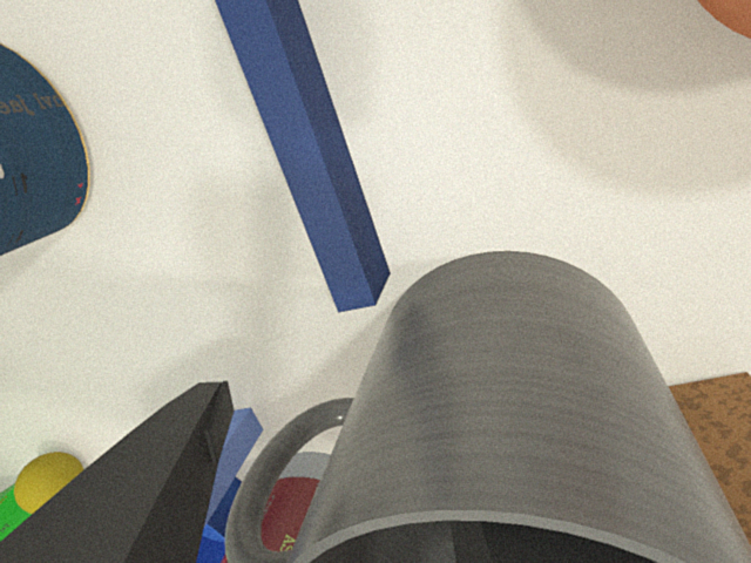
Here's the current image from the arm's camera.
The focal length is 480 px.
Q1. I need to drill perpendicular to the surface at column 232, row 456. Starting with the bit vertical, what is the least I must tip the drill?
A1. 90°

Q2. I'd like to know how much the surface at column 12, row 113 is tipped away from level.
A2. 90°

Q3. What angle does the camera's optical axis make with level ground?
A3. 61°

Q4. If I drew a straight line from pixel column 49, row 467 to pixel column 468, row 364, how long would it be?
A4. 0.251 m

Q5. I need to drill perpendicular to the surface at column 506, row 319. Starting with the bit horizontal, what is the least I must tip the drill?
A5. 0°

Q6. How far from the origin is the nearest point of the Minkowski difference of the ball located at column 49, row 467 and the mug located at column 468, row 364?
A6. 0.157 m

